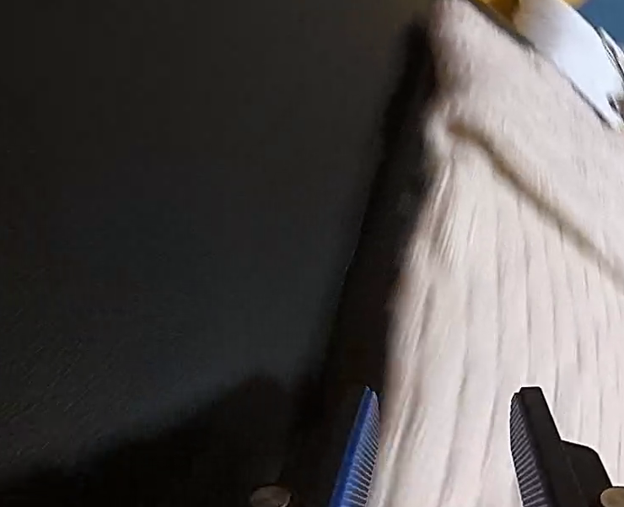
Operator: what depth is point (177, 69) at
Robot: 15.9 centimeters.
Operator: How far away from the viewer does point (216, 4) sit?
Robot: 18.2 centimeters.
Operator: Give me the range from the camera to point (604, 375).
Robot: 19.0 centimeters.
Operator: How far is point (152, 175) from me, looking through this camera?
Robot: 13.8 centimeters.
Operator: Judge whether point (376, 56) lies more than 50 centimeters away from the camera. True or false?
Robot: False.
Operator: For this image, determine the depth of point (526, 17).
Robot: 74.5 centimeters.
